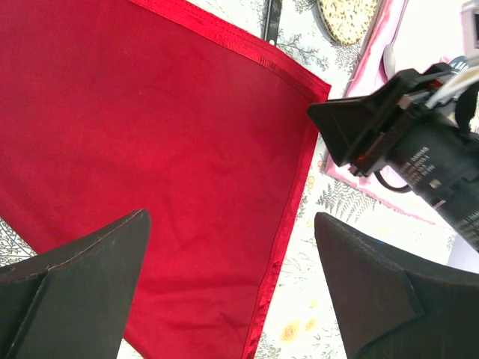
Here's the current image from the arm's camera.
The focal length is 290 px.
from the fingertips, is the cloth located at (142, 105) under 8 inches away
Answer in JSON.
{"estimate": true}

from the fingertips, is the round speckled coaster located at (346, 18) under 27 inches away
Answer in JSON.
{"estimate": true}

